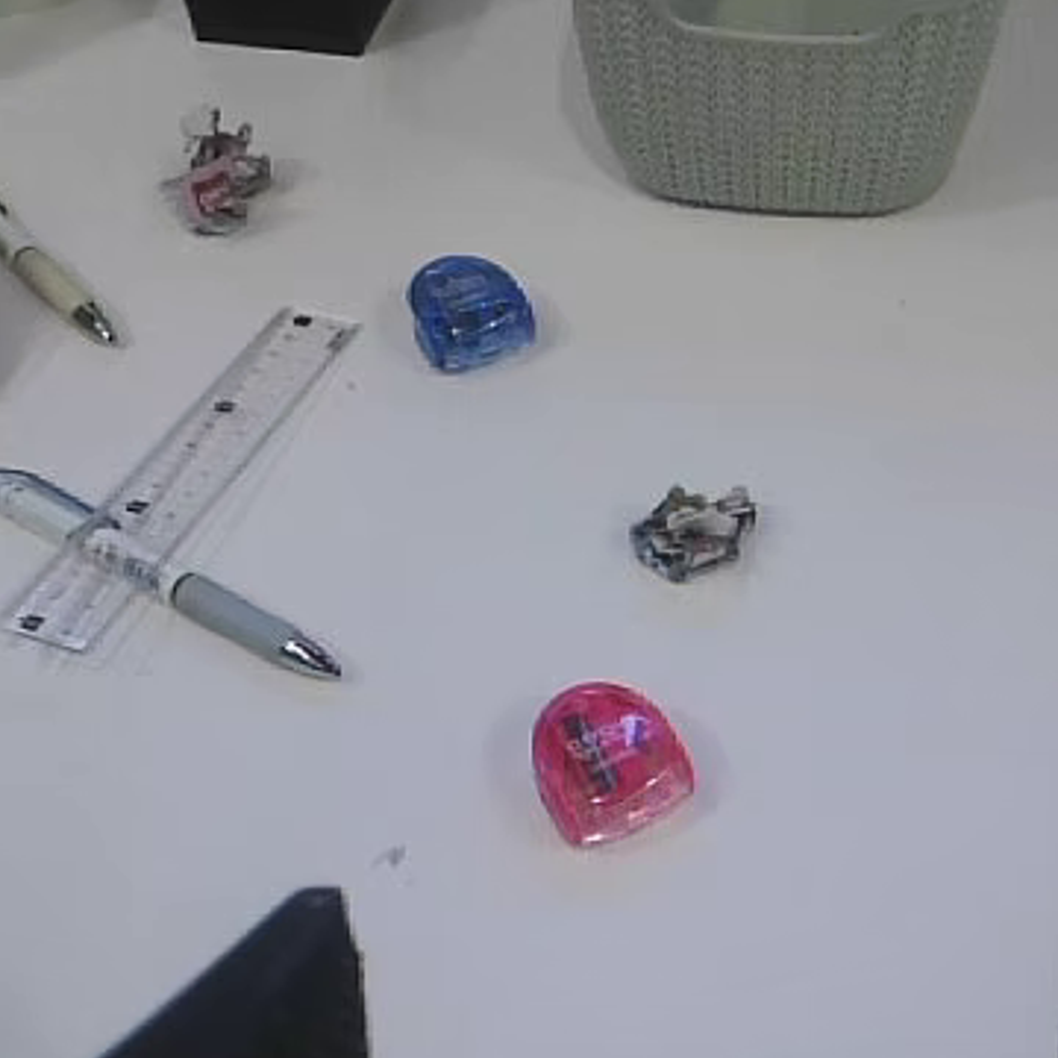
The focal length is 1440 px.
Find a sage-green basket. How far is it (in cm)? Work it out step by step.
Position in the image: (753, 89)
Opposite edges: (592, 92), (977, 92)
Size in the image = 977 - 592 = 385 px
Real size ~ 13.2 cm
Depth = focal length * real size / size in the image = 1440 * 13.2 / 385 = 49.4 cm
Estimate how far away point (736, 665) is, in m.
0.40
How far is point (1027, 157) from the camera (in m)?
0.55
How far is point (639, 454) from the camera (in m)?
0.45
